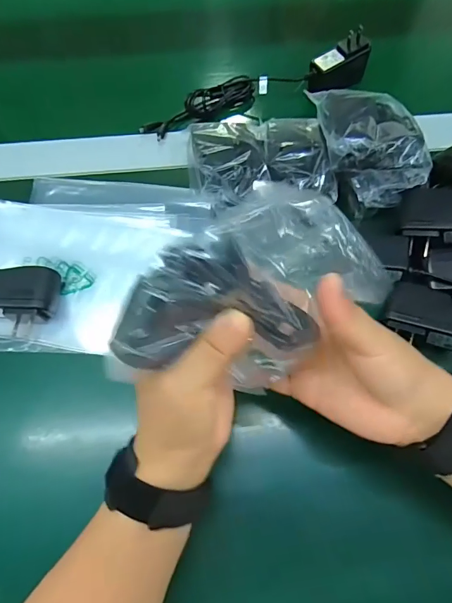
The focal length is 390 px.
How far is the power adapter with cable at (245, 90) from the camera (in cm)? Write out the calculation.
Opposite edges: (142, 133), (371, 43)
Real span ≈ 28.7 cm
Span in the image = √((371 − 142)² + (133 − 43)²) = 246 px
Depth = focal length × real span / span in the image = 390 × 28.7 / 246 = 45.5 cm
